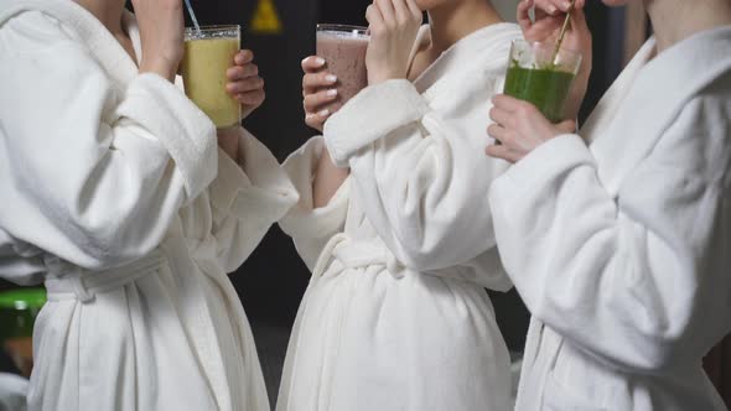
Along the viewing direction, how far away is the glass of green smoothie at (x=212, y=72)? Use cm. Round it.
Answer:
202 cm
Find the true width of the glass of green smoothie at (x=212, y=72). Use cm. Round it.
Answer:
7 cm
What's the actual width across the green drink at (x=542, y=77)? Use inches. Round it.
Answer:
4 in
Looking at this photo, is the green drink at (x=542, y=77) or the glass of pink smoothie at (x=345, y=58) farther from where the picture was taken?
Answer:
The glass of pink smoothie
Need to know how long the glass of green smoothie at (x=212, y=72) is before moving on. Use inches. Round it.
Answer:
6 in
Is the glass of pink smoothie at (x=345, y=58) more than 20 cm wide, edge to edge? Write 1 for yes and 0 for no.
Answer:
0
